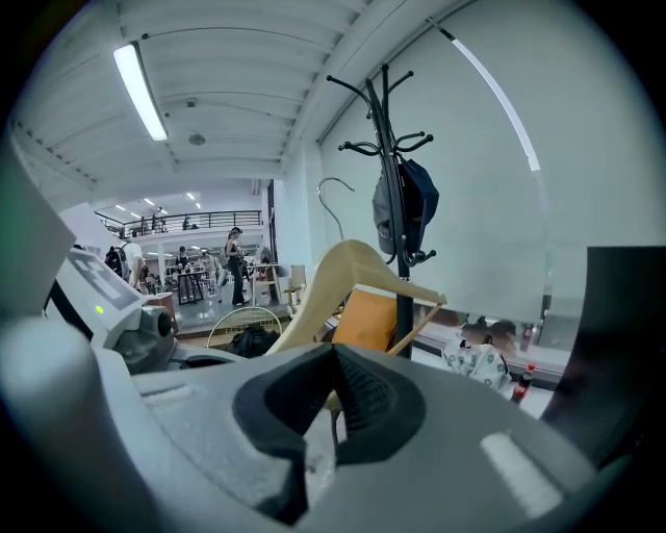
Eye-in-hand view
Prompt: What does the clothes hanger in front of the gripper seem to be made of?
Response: Light wood with a metal hook

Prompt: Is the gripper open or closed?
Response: The gripper looks partly open, with a gap between its dark fingers.

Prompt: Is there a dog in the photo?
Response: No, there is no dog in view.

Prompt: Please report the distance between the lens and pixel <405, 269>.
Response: 413 millimetres

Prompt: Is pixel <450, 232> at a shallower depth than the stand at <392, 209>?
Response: nope

